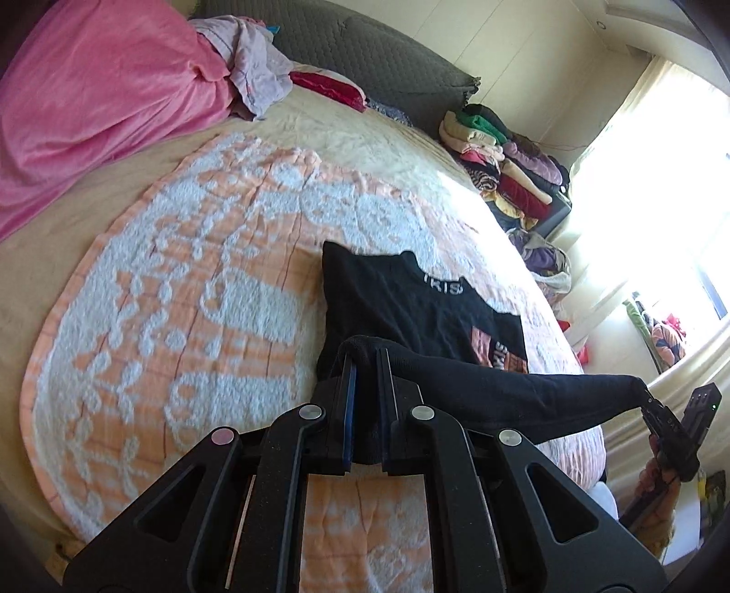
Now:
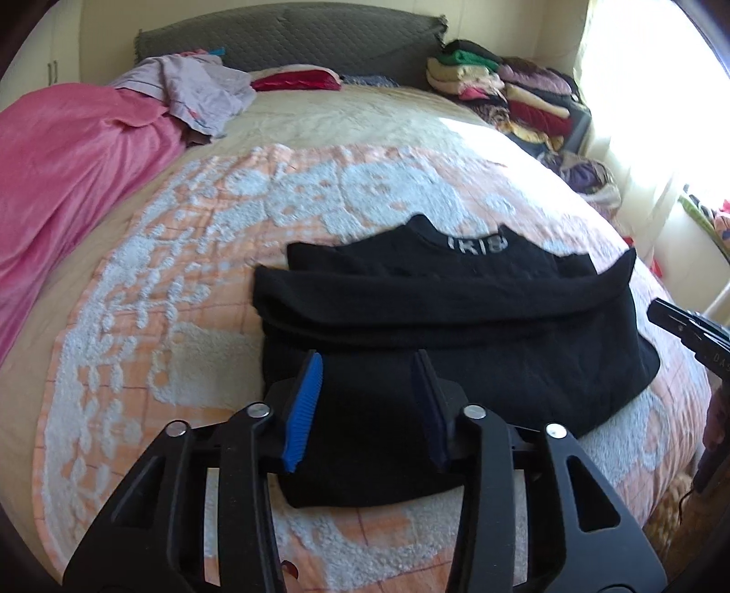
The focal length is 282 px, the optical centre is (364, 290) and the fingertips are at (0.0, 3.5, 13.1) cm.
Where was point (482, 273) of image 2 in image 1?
[441, 305]
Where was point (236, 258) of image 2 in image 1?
[281, 235]
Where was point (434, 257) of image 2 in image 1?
[413, 284]
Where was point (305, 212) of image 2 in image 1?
[330, 219]
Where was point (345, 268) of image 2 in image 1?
[363, 272]
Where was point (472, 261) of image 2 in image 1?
[436, 295]
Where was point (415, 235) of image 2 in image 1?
[405, 264]
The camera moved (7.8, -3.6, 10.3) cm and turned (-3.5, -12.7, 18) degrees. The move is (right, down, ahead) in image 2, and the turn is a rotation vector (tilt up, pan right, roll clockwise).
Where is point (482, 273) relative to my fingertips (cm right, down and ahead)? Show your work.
Match in image 1: (441, 305)
Lens distortion: too large to triangulate
Estimated depth ≈ 27.9 cm
Right of the camera ≈ 12.4 cm
Down from the camera ≈ -1.8 cm
From the fingertips = (right, down, depth) - fingertips = (12.4, -1.8, 27.9) - (0.0, 3.5, 13.1) = (12.4, -5.3, 14.8) cm
Between the fingers? no
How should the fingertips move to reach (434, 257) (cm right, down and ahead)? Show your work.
Match in image 1: (413, 284)
Lens distortion: small
Without the rotation = (413, 284) rotated by (3.5, 12.7, -18) degrees = (473, 240)
Shift in x = 473 - 434 = 39 px
Pixels from centre = 473 - 364 = 109 px
Depth = (focal length · move right - pixels from centre · move ahead) / shift = (282 · 7.8 - 109 · 10.3) / 39 = (2199.6 - 1122.7) / 39 = 1076.9 / 39 = 27.6 cm
Right of the camera ≈ 7.1 cm
Down from the camera ≈ -3.4 cm
From the fingertips = (right, down, depth) - fingertips = (7.1, -3.4, 27.6) - (0.0, 3.5, 13.1) = (7.1, -6.9, 14.5) cm
Between the fingers? no
